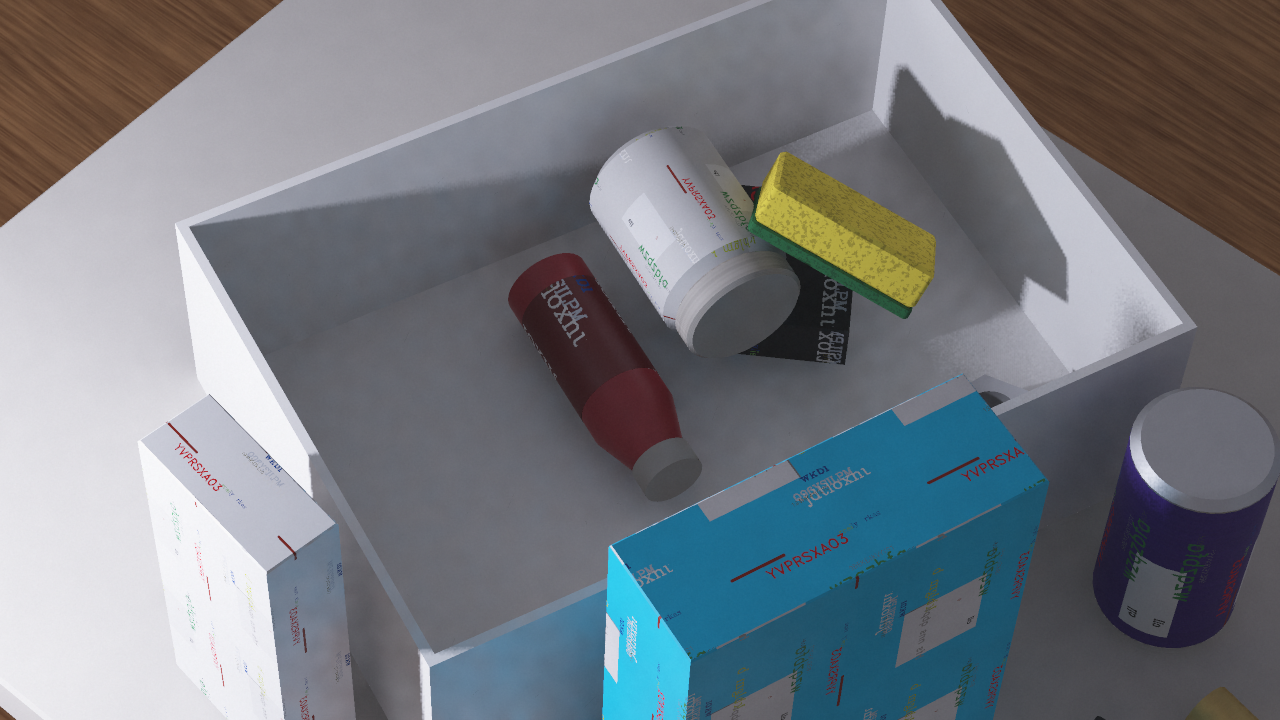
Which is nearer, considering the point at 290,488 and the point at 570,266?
the point at 290,488

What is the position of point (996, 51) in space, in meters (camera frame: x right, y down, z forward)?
(0.321, -0.278, 2.876)

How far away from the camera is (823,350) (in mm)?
1541

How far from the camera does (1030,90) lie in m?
2.850

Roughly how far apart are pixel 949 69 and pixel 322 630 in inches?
17.11

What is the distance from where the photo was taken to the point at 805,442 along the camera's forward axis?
1522 mm

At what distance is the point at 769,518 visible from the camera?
4.031 ft

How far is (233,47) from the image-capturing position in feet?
5.451

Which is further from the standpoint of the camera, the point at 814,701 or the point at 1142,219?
the point at 1142,219

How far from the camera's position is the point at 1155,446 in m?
1.382

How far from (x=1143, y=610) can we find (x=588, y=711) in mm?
255

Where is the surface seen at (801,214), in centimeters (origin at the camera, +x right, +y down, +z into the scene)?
(7.4, -6.7, 147.1)

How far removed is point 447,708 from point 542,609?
61 millimetres

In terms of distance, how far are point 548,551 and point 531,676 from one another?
0.131 metres

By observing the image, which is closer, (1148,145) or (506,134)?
(506,134)

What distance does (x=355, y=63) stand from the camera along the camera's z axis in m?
1.657

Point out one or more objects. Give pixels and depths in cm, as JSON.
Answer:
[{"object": "bottle", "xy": [604, 373], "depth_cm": 149.2}, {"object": "sponge", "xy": [843, 235], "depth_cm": 147.3}]

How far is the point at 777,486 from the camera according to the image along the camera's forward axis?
1237 mm
